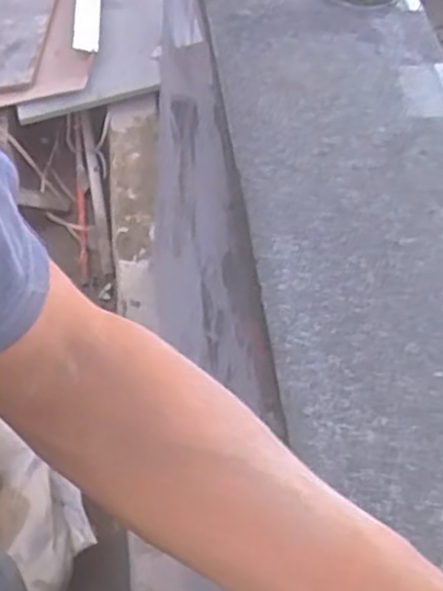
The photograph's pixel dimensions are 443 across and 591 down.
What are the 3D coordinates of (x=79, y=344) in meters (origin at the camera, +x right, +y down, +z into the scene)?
(-0.065, 0.022, 0.335)

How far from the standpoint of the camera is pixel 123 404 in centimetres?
33.2

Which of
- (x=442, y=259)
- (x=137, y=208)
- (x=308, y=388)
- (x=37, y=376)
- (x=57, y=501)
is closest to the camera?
(x=37, y=376)

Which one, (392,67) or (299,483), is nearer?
(299,483)

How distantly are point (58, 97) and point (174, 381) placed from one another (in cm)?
227.1

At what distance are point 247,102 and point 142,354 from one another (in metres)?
0.450

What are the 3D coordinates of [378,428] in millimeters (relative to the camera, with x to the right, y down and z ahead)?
(104, 90, 521)

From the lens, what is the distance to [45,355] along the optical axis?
13.01 inches

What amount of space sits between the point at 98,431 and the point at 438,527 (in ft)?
0.840

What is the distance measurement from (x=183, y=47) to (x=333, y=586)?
7.326 ft

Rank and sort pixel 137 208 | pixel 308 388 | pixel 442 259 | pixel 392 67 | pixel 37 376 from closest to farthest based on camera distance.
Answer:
pixel 37 376
pixel 308 388
pixel 442 259
pixel 392 67
pixel 137 208

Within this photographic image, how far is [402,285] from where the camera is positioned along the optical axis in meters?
0.602

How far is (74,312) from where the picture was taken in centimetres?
33.7

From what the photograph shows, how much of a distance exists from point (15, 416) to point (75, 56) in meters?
2.329

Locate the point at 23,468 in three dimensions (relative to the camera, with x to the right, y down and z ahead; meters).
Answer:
(-0.426, 0.372, 1.557)

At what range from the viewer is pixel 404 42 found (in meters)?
0.806

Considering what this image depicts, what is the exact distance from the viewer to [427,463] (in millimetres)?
509

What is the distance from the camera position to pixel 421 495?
0.493 meters

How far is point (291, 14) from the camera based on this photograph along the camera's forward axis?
0.840m

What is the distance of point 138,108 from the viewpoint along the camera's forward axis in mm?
2370

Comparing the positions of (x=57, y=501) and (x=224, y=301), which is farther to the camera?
(x=57, y=501)

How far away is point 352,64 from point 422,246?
0.773 feet

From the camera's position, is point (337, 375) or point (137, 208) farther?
point (137, 208)
